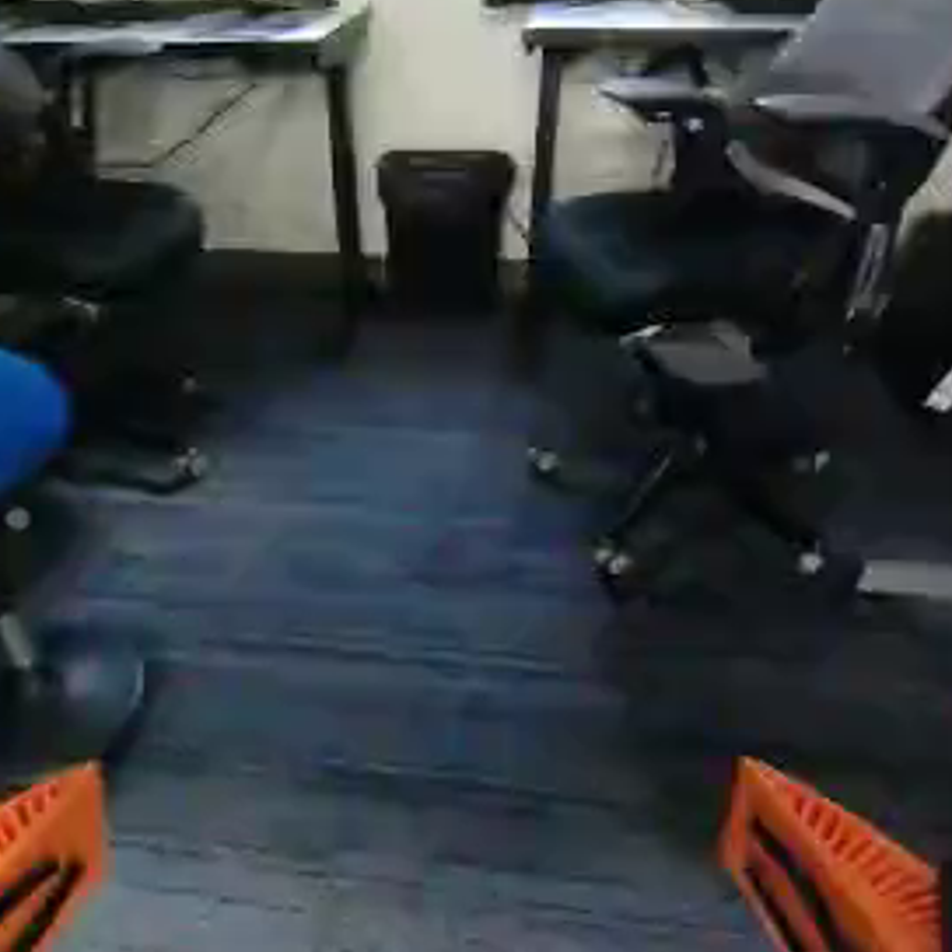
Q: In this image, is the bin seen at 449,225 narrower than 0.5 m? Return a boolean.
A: true
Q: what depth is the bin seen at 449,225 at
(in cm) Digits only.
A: 224.4
